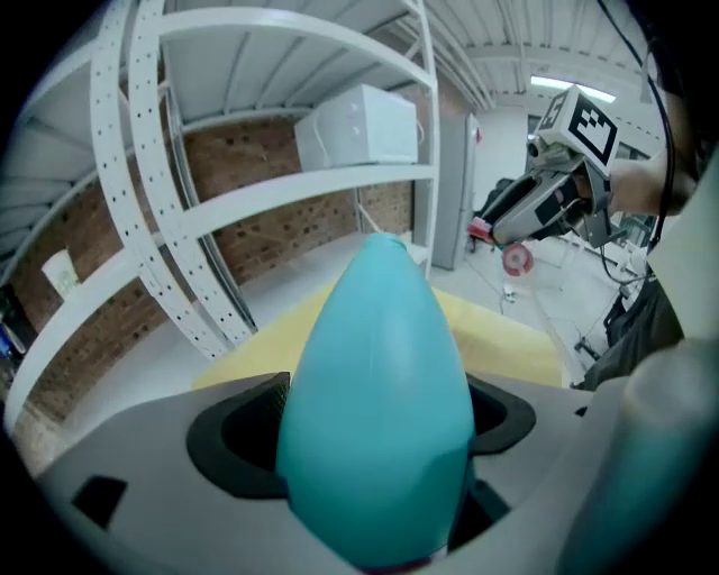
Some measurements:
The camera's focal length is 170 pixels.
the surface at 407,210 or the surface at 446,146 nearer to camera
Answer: the surface at 446,146
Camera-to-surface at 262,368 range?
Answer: 29.1 cm
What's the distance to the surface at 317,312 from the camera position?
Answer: 40.4 cm
